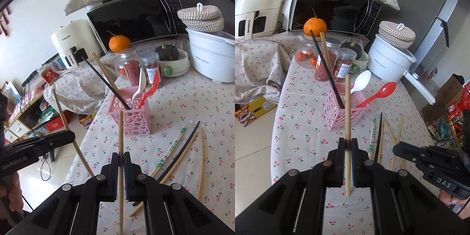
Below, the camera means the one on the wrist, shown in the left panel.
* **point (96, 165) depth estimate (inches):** 10.4
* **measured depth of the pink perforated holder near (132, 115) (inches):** 8.4
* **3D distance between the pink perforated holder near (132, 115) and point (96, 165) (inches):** 6.3
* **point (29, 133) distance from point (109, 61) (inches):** 43.6
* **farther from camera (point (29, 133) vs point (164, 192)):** point (29, 133)
